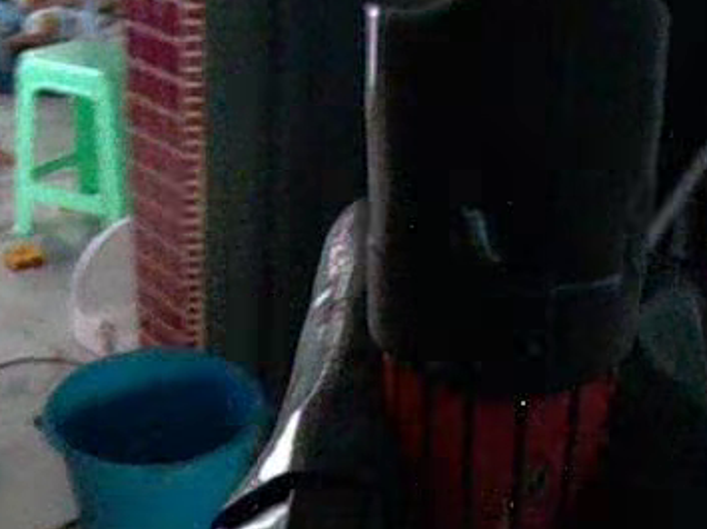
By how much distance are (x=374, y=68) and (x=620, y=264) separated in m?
0.024

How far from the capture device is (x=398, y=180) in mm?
61

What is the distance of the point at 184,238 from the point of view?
1231 mm

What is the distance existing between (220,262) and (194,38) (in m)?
0.323

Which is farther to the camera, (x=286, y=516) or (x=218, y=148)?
(x=218, y=148)

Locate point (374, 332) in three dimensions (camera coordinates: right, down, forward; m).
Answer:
(0.002, 0.006, 0.069)

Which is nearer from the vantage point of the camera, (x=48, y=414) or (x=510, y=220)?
(x=510, y=220)

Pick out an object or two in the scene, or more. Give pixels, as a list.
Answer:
- green stool (80,120)

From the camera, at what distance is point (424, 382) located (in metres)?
0.064

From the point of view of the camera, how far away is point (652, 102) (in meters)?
0.059

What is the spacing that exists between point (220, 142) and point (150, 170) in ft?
0.535

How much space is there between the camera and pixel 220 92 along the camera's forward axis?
44.00 inches

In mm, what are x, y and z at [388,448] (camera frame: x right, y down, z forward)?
(3, 15, 66)

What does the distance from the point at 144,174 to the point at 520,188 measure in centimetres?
126.7

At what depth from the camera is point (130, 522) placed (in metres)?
1.012

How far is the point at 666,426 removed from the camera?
6.6cm

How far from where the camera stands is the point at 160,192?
125.3 centimetres
